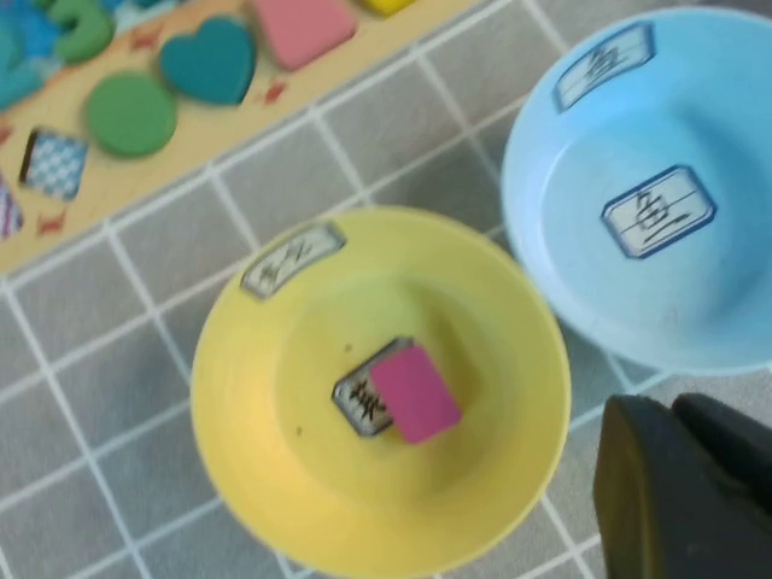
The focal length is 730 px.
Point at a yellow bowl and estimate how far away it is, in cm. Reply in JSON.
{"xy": [241, 446], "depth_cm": 25.3}
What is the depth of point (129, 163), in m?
0.30
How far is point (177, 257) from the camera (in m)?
0.29
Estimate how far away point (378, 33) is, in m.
0.30
